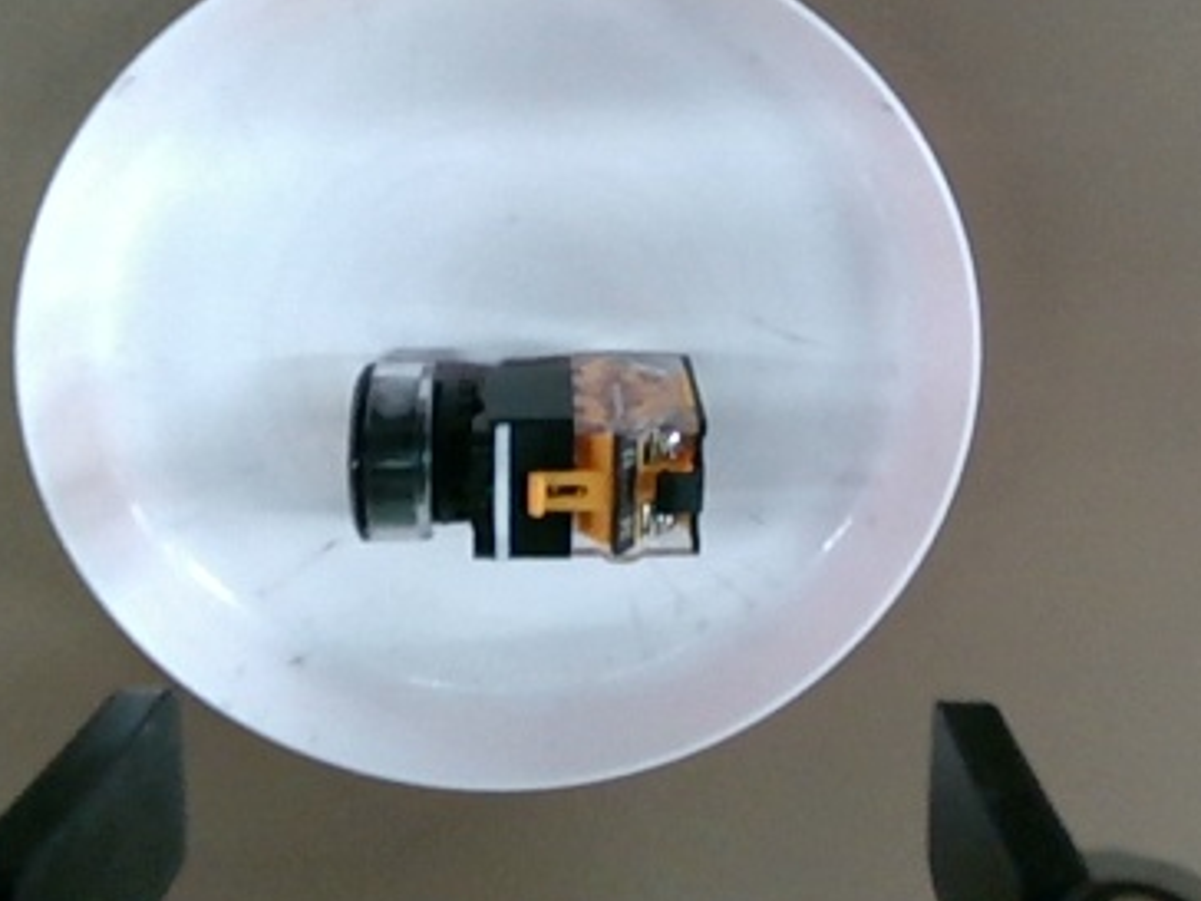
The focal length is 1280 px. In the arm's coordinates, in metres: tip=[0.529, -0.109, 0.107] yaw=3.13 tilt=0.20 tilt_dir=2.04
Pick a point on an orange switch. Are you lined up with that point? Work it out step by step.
Orange switch: pixel (536, 450)
Going straight down, the gripper lands at: (549, 470)
Error right in the image ≈ -0.003 m
Error up in the image ≈ 0.004 m
Image right, in the arm's axes = (cos(yaw), sin(yaw)) = (cos(3.13), sin(3.13)) = (-1.000, 0.012)
Image up, in the arm's axes = (-sin(yaw), cos(yaw)) = (-0.012, -1.000)
Move = error right × image right + error up × image up = -0.003 × (-1.000, 0.012) + 0.004 × (-0.012, -1.000) = (0.003, -0.004) m
Target = tip + move = (0.529, -0.109) + (0.003, -0.004) = (0.532, -0.113) m
Distance to move = √(0.003² + (-0.004)²) = 0.005 m
Lined up (within 0.02 m)? 0.005 < 0.02, so yes
